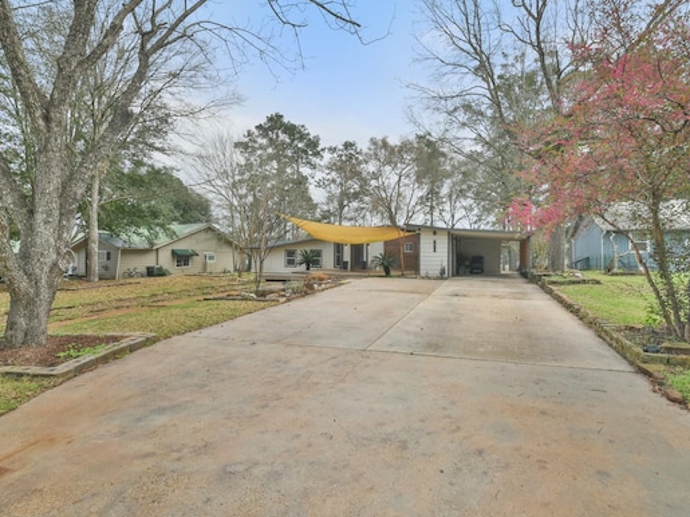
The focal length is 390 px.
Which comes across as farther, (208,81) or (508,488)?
(208,81)

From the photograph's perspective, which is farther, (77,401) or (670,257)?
(670,257)

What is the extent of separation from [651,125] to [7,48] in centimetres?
677

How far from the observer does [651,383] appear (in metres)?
3.51

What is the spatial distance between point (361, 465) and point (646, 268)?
463 centimetres

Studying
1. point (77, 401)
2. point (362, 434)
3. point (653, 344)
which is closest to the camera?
point (362, 434)

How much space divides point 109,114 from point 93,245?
5368 millimetres

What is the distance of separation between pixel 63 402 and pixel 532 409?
3.63 metres

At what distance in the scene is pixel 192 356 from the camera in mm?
4454

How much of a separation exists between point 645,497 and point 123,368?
4.25 meters

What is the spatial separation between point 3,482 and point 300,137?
27461mm

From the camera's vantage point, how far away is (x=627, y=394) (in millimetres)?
3248

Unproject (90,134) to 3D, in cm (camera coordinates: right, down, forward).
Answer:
(-1040, -507, 1621)

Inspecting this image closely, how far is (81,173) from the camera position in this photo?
464 centimetres

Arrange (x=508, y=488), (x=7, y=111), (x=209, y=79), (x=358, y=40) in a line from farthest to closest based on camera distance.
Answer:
1. (x=7, y=111)
2. (x=209, y=79)
3. (x=358, y=40)
4. (x=508, y=488)

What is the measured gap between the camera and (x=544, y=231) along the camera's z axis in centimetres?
571

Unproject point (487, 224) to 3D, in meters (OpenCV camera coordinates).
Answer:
(10.77, -2.59, 29.69)

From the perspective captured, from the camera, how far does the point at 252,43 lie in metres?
6.10

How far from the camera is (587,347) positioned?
15.8 ft

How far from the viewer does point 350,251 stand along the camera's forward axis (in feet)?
70.8

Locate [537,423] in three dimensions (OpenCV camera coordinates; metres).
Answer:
(1.32, 1.13, 2.68)

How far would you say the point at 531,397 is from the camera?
319cm
